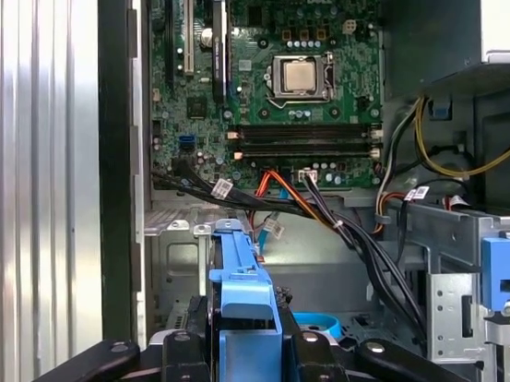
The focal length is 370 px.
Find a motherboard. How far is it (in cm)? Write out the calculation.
Pixel: (266, 65)
Edges: (151, 74), (379, 76)
Span in pixels = sqrt((379 - 151)**2 + (76 - 74)**2) = 228 px
Physical span ~ 24.3 cm
Depth = focal length * physical span / span in pixels = 370 * 24.3 / 228 = 39.4 cm
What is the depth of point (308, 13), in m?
0.387
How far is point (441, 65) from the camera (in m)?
0.293
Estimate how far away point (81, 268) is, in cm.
40.5
